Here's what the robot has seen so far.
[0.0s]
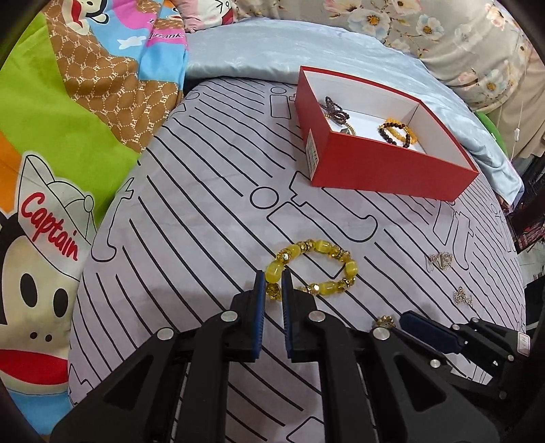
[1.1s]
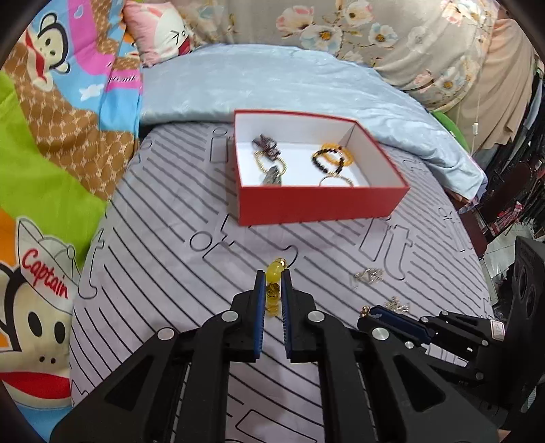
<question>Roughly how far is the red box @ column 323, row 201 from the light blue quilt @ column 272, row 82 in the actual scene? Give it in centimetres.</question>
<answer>Straight line: 43.9 cm.</answer>
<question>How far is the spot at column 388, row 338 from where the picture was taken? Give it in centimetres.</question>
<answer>6.0 cm, roughly.</answer>
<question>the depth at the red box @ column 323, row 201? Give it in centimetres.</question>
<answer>I'd say 23.2 cm.</answer>
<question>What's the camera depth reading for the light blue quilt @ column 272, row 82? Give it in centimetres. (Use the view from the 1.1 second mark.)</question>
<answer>Maybe 48.2 cm.</answer>
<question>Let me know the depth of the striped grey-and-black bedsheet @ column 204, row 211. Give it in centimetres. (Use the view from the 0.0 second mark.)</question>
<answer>It's 17.4 cm away.</answer>
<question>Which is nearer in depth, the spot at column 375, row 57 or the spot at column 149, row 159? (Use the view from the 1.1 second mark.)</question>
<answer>I'd say the spot at column 149, row 159.</answer>
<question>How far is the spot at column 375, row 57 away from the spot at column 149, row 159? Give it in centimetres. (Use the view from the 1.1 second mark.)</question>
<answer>I'd say 125.9 cm.</answer>
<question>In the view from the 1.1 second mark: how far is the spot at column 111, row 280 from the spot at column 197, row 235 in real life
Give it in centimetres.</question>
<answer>Close to 11.8 cm.</answer>
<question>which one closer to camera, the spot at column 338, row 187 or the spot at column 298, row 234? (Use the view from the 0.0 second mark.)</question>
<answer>The nearer one is the spot at column 298, row 234.</answer>
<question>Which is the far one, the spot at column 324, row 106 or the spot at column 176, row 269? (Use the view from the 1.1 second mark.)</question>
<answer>Probably the spot at column 324, row 106.</answer>
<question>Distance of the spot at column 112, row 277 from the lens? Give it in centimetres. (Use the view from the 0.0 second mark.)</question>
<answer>Estimated at 13.3 cm.</answer>
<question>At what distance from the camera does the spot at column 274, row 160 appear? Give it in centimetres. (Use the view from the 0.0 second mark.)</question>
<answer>It's about 21.5 cm away.</answer>
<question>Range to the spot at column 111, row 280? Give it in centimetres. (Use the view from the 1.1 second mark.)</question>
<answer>Around 17.7 cm.</answer>
